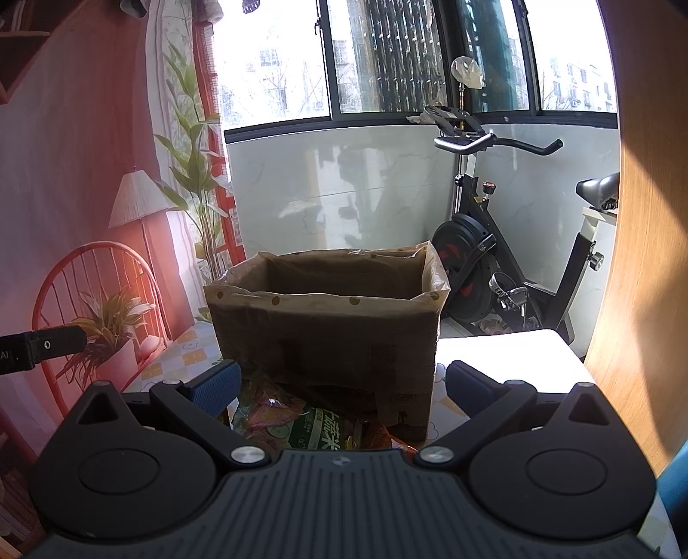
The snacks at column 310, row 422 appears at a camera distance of 0.30 m.
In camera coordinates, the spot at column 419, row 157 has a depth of 1.50 m.
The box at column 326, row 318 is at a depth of 0.35 m.
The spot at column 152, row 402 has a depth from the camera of 0.08 m.
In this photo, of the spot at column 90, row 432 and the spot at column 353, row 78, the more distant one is the spot at column 353, row 78.
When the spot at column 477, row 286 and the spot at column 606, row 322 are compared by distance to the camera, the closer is the spot at column 606, row 322.
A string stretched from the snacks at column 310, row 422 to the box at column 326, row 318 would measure 0.11 m.
